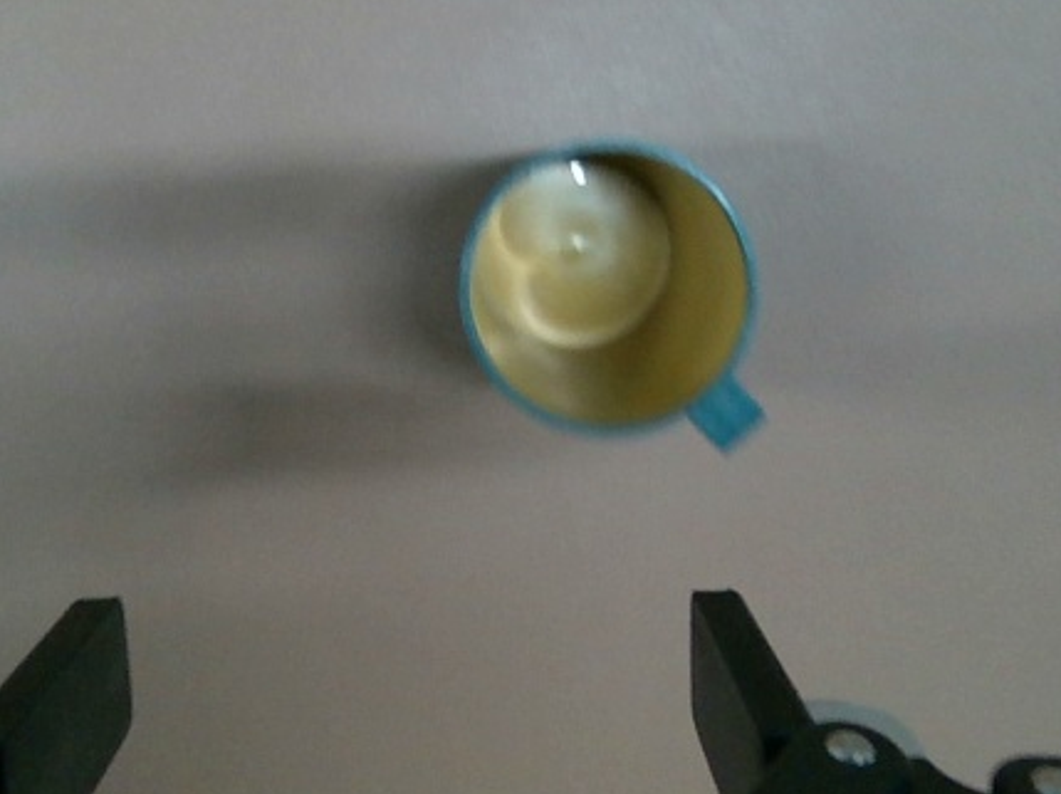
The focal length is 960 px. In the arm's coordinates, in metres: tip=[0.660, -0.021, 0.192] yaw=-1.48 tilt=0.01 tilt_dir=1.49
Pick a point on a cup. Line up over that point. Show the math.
Cup: pixel (604, 268)
Going straight down, the gripper lands at: (449, 356)
Offset right in the picture: about 0.058 m
Offset up in the picture: about 0.034 m
Picture right, in the arm's axes = (cos(yaw), sin(yaw)) = (cos(-1.48), sin(-1.48)) = (0.091, -0.996)
Picture up, in the arm's axes = (-sin(yaw), cos(yaw)) = (0.996, 0.091)
Move = offset right * picture right + offset up * picture up = 0.058 * (0.091, -0.996) + 0.034 * (0.996, 0.091) = (0.039, -0.055) m
Target = tip + move = (0.660, -0.021) + (0.039, -0.055) = (0.699, -0.076) m
Distance to move = sqrt(0.039^2 + (-0.055)^2) = 0.067 m
Lined up to begin with (within 0.02 m)? 0.067 >= 0.02, so no
